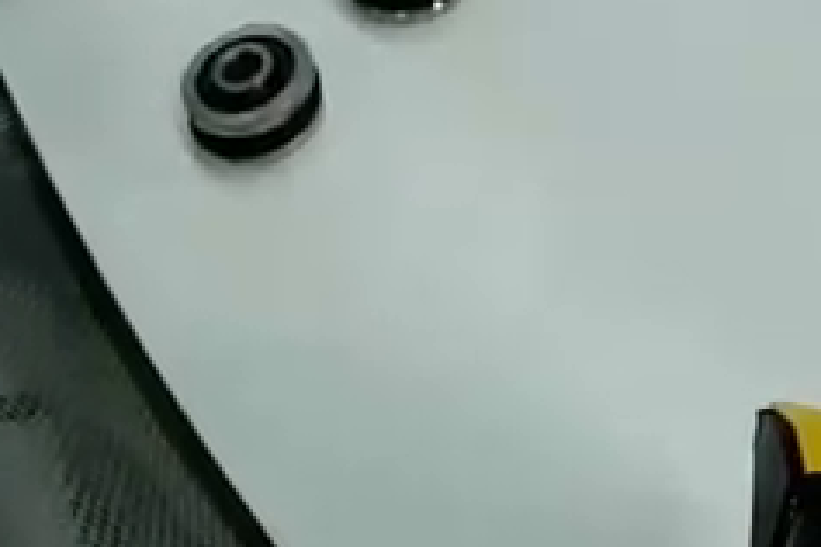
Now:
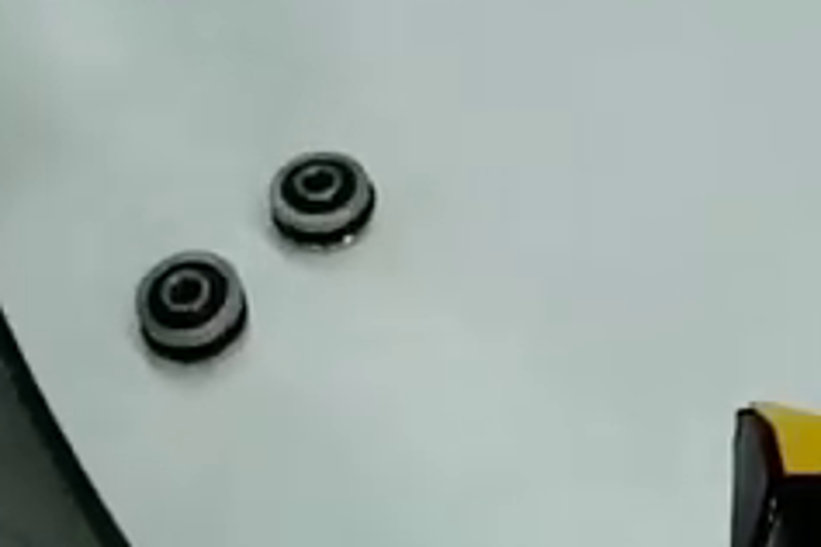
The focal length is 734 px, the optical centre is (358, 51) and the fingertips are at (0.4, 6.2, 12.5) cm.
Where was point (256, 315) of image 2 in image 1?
[329, 93]
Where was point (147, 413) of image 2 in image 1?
[191, 217]
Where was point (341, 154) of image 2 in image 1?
out of view
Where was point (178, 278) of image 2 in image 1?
[234, 54]
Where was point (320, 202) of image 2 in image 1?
out of view
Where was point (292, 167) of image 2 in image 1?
out of view
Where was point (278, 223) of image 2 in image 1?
out of view
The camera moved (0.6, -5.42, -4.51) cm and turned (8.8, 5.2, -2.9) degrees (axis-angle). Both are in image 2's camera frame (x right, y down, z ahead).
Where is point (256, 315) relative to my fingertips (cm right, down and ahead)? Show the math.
Match in image 1: (329, 93)
Lens distortion: too large to triangulate
Estimated depth ≈ 27.3 cm
Right of the camera ≈ -4.0 cm
Down from the camera ≈ 10.4 cm
Offset = (right, down, depth) - fingertips = (-4.0, 10.4, 27.3) - (0.4, 6.2, 12.5) = (-4.4, 4.2, 14.8) cm
Would closing now pinch that exact spot? no
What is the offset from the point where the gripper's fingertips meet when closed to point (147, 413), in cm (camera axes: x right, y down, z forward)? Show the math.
Match in image 1: (191, 217)
Lens distortion: too large to triangulate
Estimated depth ≈ 23.9 cm
Right of the camera ≈ -7.8 cm
Down from the camera ≈ 13.4 cm
Offset = (right, down, depth) - fingertips = (-7.8, 13.4, 23.9) - (0.4, 6.2, 12.5) = (-8.2, 7.2, 11.4) cm
Would closing now pinch that exact spot? no
